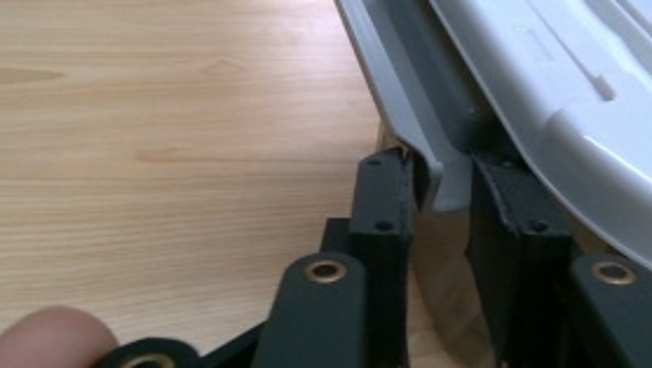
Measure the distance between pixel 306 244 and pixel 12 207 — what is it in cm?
11.1

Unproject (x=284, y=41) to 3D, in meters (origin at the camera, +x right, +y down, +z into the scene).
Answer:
(-0.023, -0.082, 0.294)

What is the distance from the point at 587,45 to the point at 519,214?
4.7 centimetres

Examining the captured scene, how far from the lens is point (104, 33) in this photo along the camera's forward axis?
27.8 cm

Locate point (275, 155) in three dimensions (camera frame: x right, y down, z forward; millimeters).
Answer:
(-22, -13, 241)

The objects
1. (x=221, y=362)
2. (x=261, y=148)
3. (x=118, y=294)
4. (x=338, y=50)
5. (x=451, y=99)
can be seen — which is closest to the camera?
(x=221, y=362)

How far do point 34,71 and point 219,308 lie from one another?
152mm

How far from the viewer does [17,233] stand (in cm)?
20.4

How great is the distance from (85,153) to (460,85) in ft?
0.568

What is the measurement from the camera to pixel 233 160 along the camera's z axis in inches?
9.31

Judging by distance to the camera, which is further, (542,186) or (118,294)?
(118,294)

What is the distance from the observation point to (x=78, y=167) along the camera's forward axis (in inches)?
8.86

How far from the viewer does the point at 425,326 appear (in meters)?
0.196

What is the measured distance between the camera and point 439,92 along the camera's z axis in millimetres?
125

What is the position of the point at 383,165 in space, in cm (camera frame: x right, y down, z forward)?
(1.2, -0.4, 10.1)

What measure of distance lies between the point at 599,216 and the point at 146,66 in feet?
0.784

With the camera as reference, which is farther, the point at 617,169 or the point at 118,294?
the point at 118,294

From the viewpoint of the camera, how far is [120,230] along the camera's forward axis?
8.21 inches

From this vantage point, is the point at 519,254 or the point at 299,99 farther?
the point at 299,99

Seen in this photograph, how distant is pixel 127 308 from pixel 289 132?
10.5cm

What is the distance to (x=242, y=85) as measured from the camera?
0.267 metres

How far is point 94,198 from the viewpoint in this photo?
0.712 feet

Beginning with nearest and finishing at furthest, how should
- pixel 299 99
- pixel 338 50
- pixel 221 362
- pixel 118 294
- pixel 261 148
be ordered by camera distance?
1. pixel 221 362
2. pixel 118 294
3. pixel 261 148
4. pixel 299 99
5. pixel 338 50
